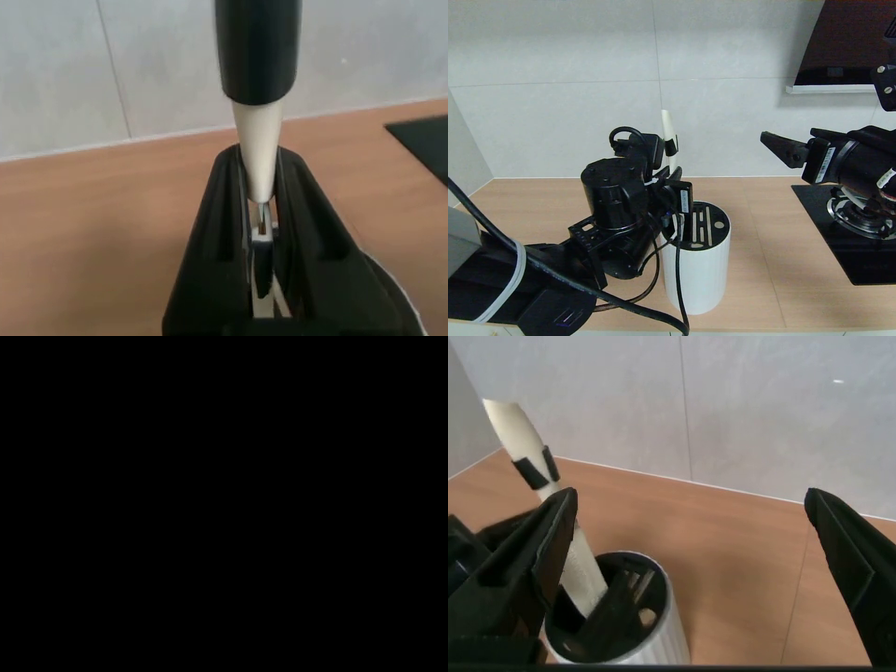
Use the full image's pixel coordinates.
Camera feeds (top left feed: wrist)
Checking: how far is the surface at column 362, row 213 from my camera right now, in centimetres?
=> Relative to the camera, the surface at column 362, row 213 sits at a depth of 48.0 centimetres.
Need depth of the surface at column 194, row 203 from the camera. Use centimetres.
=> Looking through the camera, the surface at column 194, row 203 is about 52.1 centimetres away.
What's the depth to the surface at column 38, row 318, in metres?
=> In this image, the depth of the surface at column 38, row 318 is roughly 0.379 metres.
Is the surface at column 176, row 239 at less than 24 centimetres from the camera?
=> nope
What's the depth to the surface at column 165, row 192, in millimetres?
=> Seen from the camera, the surface at column 165, row 192 lies at a depth of 540 millimetres.
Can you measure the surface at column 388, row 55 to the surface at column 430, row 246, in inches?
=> The distance from the surface at column 388, row 55 to the surface at column 430, row 246 is 16.7 inches.
